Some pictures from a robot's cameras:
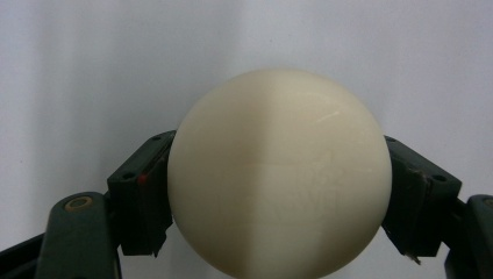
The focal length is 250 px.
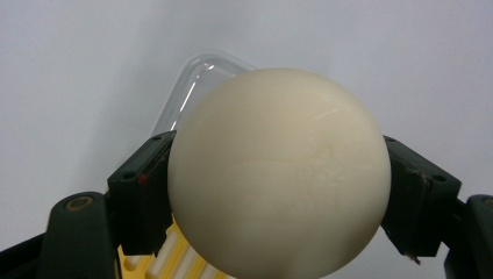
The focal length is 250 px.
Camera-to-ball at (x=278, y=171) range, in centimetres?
6.8 centimetres
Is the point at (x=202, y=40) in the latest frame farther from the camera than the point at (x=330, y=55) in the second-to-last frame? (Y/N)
Y
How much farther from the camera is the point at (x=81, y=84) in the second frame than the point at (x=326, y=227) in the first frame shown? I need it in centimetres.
12.1 centimetres
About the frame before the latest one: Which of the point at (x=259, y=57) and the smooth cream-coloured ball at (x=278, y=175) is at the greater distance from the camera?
the point at (x=259, y=57)
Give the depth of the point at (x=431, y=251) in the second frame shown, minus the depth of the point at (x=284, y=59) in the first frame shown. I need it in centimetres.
-3.0 centimetres
